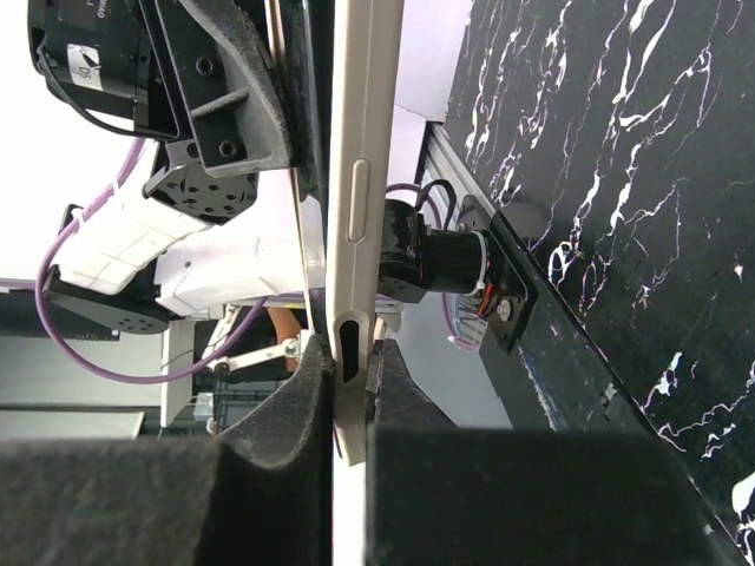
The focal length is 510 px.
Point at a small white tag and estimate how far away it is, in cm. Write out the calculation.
Location: (84, 56)
Endpoints: (82, 45), (86, 87)
Apparent span = sqrt((86 - 82)**2 + (87 - 45)**2) = 42 px
Physical span ~ 2.1 cm
Distance = focal length * physical span / apparent span = 510 * 2.1 / 42 = 25.5 cm
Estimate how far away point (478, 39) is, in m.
0.58
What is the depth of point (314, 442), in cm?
8.5
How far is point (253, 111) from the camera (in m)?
0.17
